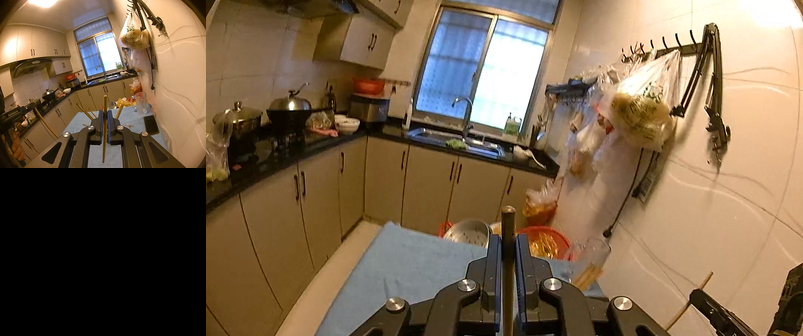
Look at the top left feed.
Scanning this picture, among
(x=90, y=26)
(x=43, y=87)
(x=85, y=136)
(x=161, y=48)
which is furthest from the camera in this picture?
(x=90, y=26)

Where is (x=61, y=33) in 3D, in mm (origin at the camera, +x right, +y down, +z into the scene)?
(-1269, -1697, 1590)

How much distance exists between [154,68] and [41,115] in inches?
57.55

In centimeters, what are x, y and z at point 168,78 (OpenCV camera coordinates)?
(39.6, -7.7, 37.3)

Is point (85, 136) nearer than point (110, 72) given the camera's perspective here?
Yes

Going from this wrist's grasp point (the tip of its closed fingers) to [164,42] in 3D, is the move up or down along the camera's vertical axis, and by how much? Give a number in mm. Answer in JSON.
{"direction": "up", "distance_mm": 307}

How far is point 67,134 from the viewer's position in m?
0.063

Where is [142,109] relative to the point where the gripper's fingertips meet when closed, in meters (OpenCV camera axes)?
(0.268, 0.086, 0.372)

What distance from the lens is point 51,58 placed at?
4.623 feet

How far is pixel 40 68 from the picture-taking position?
1.217 metres

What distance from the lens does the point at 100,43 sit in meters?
1.938

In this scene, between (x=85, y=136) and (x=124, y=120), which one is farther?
(x=124, y=120)

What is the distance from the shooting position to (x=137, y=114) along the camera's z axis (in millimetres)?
529

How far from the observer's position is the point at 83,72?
86.62 inches

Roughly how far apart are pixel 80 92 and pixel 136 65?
1455 mm

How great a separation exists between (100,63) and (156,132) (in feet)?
6.886

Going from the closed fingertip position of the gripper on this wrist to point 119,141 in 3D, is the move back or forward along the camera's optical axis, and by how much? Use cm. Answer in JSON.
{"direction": "back", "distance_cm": 6.4}

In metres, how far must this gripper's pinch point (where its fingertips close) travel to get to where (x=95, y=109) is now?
1.832

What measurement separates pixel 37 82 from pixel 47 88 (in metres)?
0.340

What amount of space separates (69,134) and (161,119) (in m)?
0.744

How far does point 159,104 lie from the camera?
1.953ft

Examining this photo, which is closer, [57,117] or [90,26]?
[57,117]

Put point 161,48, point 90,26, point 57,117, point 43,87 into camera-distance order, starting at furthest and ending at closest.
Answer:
point 90,26 → point 43,87 → point 57,117 → point 161,48

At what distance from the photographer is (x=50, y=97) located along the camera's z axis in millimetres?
1276

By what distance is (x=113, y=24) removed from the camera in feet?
5.140

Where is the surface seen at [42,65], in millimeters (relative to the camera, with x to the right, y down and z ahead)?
(-1227, -511, 1163)

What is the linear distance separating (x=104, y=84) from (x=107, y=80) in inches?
3.95
